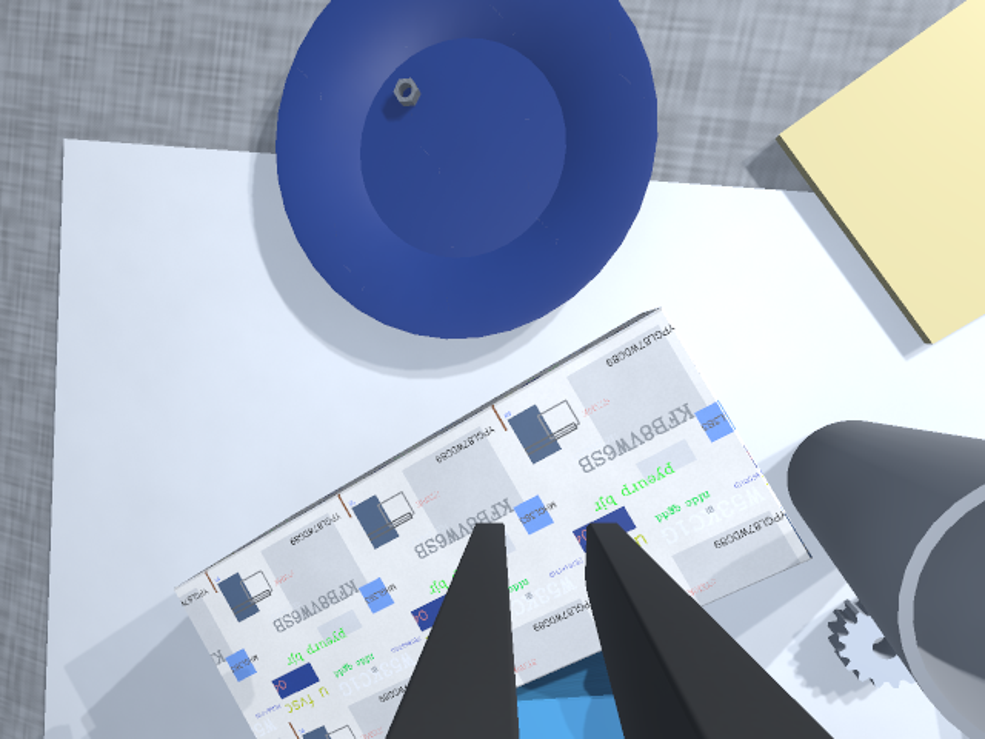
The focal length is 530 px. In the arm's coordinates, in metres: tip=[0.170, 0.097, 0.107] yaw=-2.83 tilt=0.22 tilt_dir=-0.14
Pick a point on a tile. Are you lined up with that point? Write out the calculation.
Tile: pixel (910, 170)
Going straight down, the gripper lands at: (567, 459)
Error right in the image: about 0.123 m
Error up in the image: about 0.099 m
Image right, in the arm's axes = (cos(yaw), sin(yaw)) = (cos(-2.83), sin(-2.83)) = (-0.952, -0.307)
Image up, in the arm's axes = (-sin(yaw), cos(yaw)) = (0.307, -0.952)
Move = error right * image right + error up * image up = 0.123 * (-0.952, -0.307) + 0.099 * (0.307, -0.952) = (-0.087, -0.132) m
Target = tip + move = (0.170, 0.097) + (-0.087, -0.132) = (0.083, -0.035) m
Distance to move = sqrt((-0.087)^2 + (-0.132)^2) = 0.158 m
Lined up (within 0.02 m)? 0.158 >= 0.02, so no
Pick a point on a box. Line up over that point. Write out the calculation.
Box: pixel (527, 465)
Going straight down, the gripper lands at: (567, 459)
Error right in the image: about -0.011 m
Error up in the image: about -0.003 m
Image right, in the arm's axes = (cos(yaw), sin(yaw)) = (cos(-2.83), sin(-2.83)) = (-0.952, -0.307)
Image up, in the arm's axes = (-sin(yaw), cos(yaw)) = (0.307, -0.952)
Move = error right * image right + error up * image up = -0.011 * (-0.952, -0.307) + (-0.003) * (0.307, -0.952) = (0.010, 0.006) m
Target = tip + move = (0.170, 0.097) + (0.010, 0.006) = (0.180, 0.103) m
Distance to move = sqrt(0.010^2 + 0.006^2) = 0.012 m
Lined up before the move (within 0.02 m)? 0.012 < 0.02, so yes
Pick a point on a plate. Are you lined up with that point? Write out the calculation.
Plate: pixel (468, 159)
Going straight down, the gripper lands at: (567, 459)
Error right in the image: about -0.049 m
Error up in the image: about 0.113 m
Image right, in the arm's axes = (cos(yaw), sin(yaw)) = (cos(-2.83), sin(-2.83)) = (-0.952, -0.307)
Image up, in the arm's axes = (-sin(yaw), cos(yaw)) = (0.307, -0.952)
Move = error right * image right + error up * image up = -0.049 * (-0.952, -0.307) + 0.113 * (0.307, -0.952) = (0.081, -0.093) m
Target = tip + move = (0.170, 0.097) + (0.081, -0.093) = (0.251, 0.004) m
Distance to move = sqrt(0.081^2 + (-0.093)^2) = 0.123 m
Lined up (within 0.02 m)? 0.123 >= 0.02, so no
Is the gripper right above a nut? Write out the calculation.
Nut: pixel (402, 88)
Going straight down, the gripper lands at: (567, 459)
Error right in the image: about -0.078 m
Error up in the image: about 0.145 m
Image right, in the arm's axes = (cos(yaw), sin(yaw)) = (cos(-2.83), sin(-2.83)) = (-0.952, -0.307)
Image up, in the arm's axes = (-sin(yaw), cos(yaw)) = (0.307, -0.952)
Move = error right * image right + error up * image up = -0.078 * (-0.952, -0.307) + 0.145 * (0.307, -0.952) = (0.119, -0.114) m
Target = tip + move = (0.170, 0.097) + (0.119, -0.114) = (0.289, -0.017) m
Distance to move = sqrt(0.119^2 + (-0.114)^2) = 0.165 m
Lined up (within 0.02 m)? 0.165 >= 0.02, so no
